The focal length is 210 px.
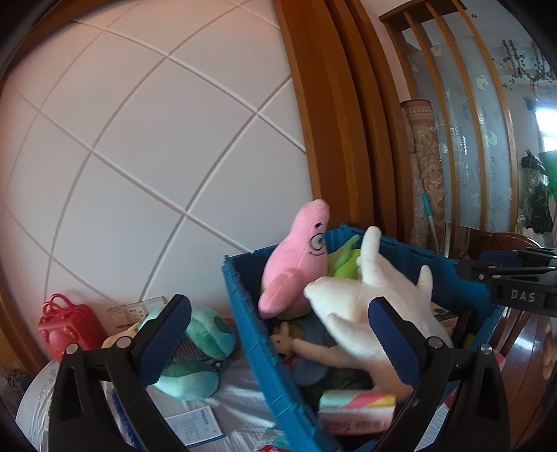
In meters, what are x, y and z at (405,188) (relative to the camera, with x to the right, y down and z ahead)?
(0.547, -0.204, 0.793)

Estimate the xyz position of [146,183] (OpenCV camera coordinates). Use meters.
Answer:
(-0.422, -0.168, 0.581)

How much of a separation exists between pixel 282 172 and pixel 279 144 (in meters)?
0.10

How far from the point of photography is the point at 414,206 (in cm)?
85.3

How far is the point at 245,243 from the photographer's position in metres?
0.75

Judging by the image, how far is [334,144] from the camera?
672 millimetres

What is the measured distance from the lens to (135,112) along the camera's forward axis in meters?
0.51

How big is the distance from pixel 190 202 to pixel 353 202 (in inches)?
21.85

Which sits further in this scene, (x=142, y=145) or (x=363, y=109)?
(x=363, y=109)

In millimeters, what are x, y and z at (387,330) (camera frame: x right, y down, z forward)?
(52, 45, 85)

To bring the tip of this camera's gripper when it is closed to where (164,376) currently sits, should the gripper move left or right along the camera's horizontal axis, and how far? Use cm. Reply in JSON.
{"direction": "left", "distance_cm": 28.5}

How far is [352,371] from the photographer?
0.25 m

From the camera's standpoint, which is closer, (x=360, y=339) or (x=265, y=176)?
(x=360, y=339)

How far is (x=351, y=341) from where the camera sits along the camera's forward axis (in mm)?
209

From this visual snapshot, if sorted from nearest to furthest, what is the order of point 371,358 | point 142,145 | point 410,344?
point 410,344
point 371,358
point 142,145

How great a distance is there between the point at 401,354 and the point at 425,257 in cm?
42.4

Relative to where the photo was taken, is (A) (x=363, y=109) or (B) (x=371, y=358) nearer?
(B) (x=371, y=358)

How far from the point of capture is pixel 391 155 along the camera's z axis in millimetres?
729

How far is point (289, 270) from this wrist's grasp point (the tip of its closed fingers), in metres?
0.23

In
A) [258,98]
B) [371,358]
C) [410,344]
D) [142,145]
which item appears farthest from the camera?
[258,98]

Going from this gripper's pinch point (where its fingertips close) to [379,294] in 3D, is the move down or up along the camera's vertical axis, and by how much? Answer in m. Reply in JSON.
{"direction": "down", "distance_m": 0.042}

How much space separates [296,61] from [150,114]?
0.52m

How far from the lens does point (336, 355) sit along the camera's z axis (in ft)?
0.84

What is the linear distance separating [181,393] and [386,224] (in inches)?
35.26

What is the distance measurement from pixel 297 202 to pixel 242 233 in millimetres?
234

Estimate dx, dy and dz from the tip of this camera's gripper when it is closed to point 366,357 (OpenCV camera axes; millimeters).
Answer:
(105, 110, 79)

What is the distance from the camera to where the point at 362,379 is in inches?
9.37
